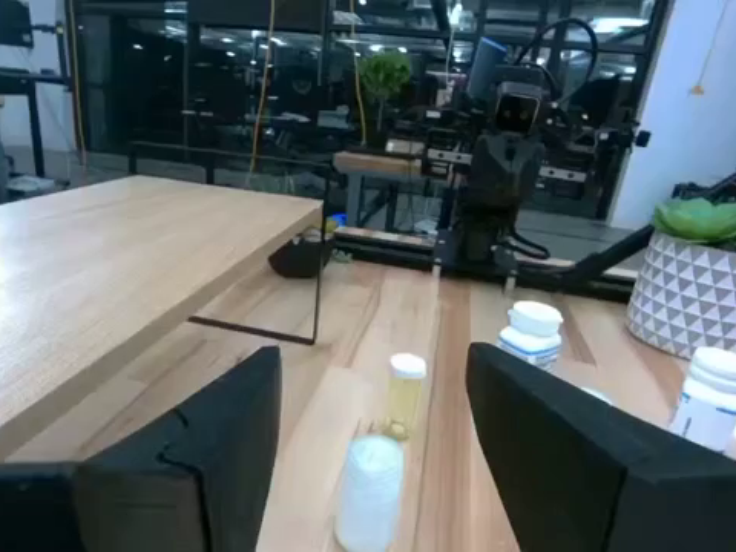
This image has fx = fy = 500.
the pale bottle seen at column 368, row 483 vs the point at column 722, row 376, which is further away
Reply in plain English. Of the two, the pale bottle seen at column 368, row 483 and the point at column 722, row 376, the farther is the point at column 722, row 376.
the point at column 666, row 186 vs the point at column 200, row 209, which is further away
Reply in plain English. Of the two, the point at column 666, row 186 and the point at column 200, row 209, the farther is the point at column 666, row 186.
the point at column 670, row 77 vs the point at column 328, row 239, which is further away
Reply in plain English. Of the two, the point at column 670, row 77 and the point at column 328, row 239, the farther is the point at column 670, row 77.
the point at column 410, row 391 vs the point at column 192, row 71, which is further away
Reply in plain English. Of the two, the point at column 410, row 391 and the point at column 192, row 71, the farther is the point at column 192, row 71.
